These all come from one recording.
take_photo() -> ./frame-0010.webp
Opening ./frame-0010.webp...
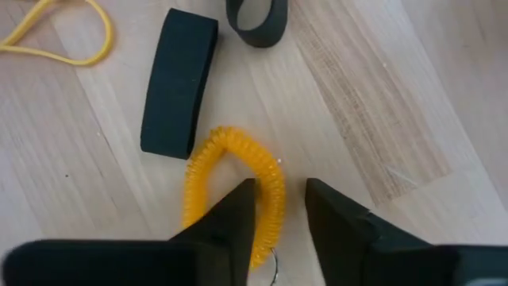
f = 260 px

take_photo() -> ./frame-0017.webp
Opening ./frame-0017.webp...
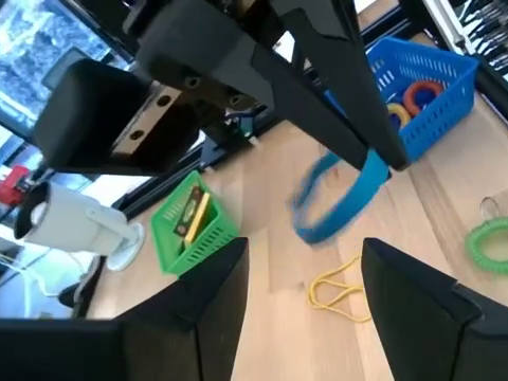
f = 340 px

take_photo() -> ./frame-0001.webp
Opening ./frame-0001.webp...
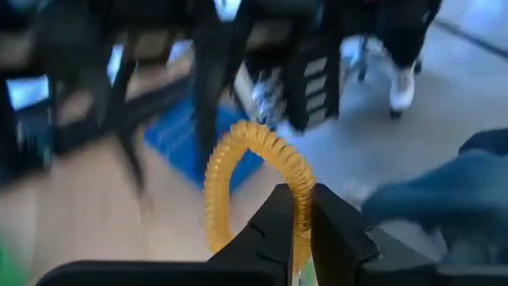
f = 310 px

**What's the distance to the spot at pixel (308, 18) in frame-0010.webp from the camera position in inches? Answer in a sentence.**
The spot at pixel (308, 18) in frame-0010.webp sits about 3.4 inches away.

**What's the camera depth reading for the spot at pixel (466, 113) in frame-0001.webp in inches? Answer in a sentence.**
That's 58.0 inches.

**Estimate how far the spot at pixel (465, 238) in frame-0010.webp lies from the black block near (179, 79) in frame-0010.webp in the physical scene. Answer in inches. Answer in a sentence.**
It comes to 4.4 inches.

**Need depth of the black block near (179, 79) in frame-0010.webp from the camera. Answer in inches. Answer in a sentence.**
The black block near (179, 79) in frame-0010.webp sits about 3.3 inches away.

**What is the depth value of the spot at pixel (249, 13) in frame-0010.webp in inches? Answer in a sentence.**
I'd estimate 3.5 inches.

